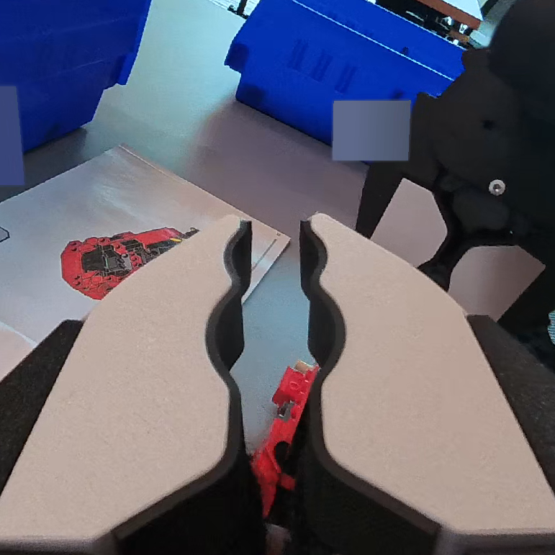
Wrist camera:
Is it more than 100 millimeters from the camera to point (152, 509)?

No

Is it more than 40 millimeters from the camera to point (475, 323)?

Yes

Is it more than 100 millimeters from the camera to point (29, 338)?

Yes

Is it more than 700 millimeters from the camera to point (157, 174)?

No

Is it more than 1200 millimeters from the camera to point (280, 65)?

No

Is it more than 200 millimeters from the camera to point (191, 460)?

No

